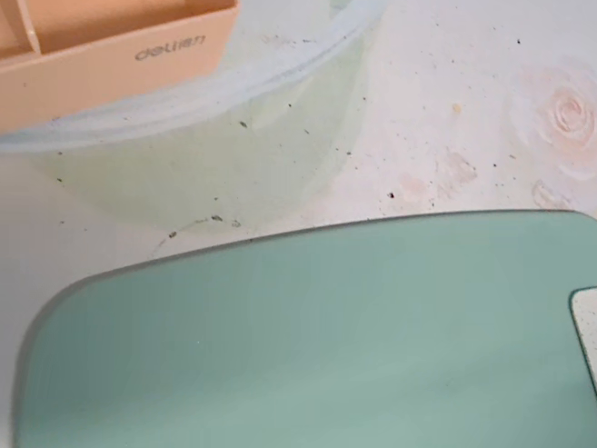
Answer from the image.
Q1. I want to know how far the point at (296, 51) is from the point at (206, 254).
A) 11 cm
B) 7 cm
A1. A

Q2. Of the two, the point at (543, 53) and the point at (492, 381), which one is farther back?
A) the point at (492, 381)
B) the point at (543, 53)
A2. B

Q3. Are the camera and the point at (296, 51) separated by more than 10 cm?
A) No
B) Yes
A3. B

